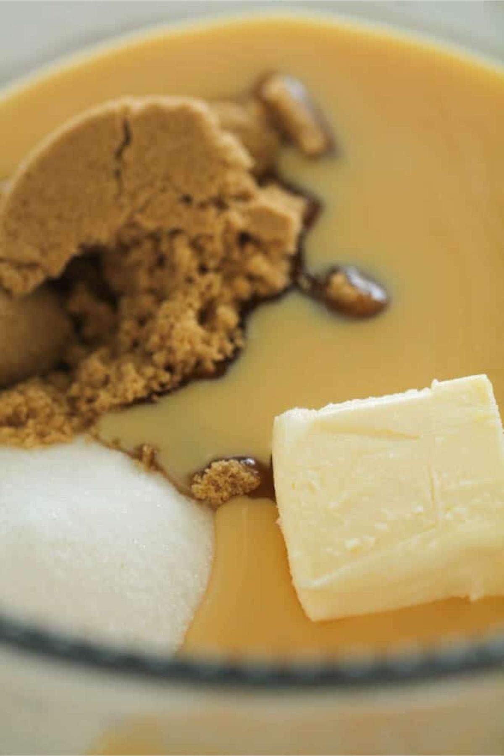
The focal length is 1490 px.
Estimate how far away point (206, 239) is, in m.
0.29
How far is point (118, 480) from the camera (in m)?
0.27
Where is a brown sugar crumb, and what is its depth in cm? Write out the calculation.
Position in the image: (295, 114)
Endpoints: (267, 76), (326, 153)
Size in the image = √((326 − 267)² + (153 − 76)²) = 97 px
Actual size ≈ 2.0 cm
Depth = focal length × actual size ÷ size in the image = 1490 × 2.0 ÷ 97 = 30.7 cm
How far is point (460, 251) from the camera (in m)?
0.29
